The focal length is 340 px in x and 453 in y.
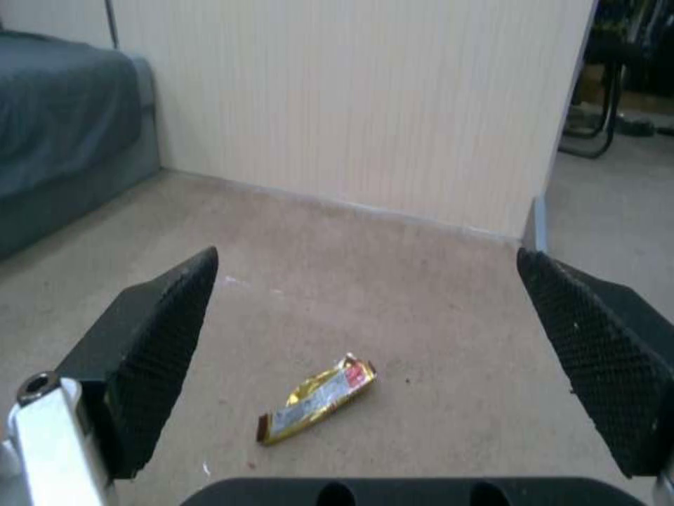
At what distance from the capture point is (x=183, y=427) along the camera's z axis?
492 mm

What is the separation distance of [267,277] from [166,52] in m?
0.70

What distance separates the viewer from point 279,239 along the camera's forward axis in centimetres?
92.4

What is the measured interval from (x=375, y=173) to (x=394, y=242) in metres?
0.20

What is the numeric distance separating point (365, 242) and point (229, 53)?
59.1 centimetres

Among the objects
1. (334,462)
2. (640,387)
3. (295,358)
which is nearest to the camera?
(640,387)

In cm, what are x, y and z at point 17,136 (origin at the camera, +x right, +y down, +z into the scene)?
(-68.2, -18.9, 72.5)

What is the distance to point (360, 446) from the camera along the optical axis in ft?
1.60

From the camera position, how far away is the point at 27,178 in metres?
0.75

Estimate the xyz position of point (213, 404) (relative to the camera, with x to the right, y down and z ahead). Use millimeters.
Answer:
(-191, 170, 523)

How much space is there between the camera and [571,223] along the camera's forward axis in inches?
44.81

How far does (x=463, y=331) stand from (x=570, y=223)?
71.2 cm

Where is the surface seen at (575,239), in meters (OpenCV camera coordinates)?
(0.722, -0.037, 1.046)

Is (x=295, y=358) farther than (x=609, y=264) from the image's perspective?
No

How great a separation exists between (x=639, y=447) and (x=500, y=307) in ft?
2.45

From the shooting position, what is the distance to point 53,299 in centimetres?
68.4

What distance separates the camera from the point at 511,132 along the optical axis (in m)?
0.91

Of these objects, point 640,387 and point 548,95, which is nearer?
point 640,387

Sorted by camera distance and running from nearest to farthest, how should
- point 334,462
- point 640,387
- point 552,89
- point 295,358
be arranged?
1. point 640,387
2. point 334,462
3. point 295,358
4. point 552,89

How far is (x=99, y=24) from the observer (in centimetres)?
109.8

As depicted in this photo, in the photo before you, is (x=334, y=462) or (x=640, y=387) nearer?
(x=640, y=387)

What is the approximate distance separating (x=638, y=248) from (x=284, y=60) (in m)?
1.14

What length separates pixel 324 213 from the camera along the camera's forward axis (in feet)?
3.50
